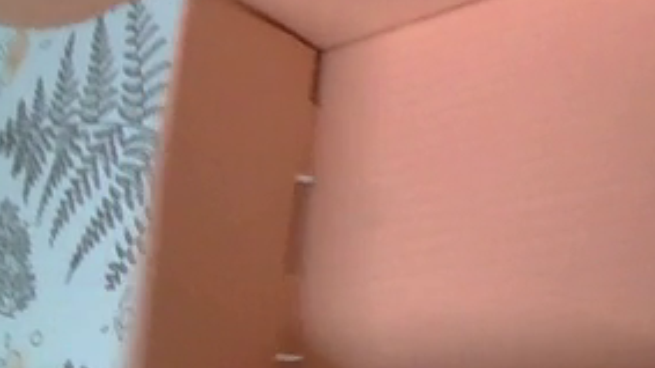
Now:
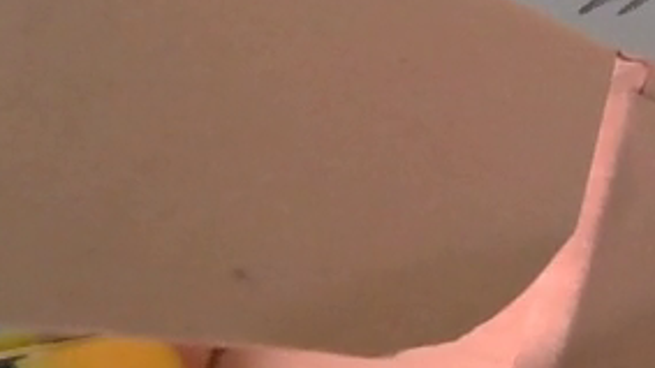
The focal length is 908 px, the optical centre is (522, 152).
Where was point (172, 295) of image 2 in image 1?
moved
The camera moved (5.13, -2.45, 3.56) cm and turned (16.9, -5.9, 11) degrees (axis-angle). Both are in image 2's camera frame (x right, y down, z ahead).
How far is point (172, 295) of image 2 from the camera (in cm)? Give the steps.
In image 1: it moved, so can't triangulate
Depth: about 7.2 cm
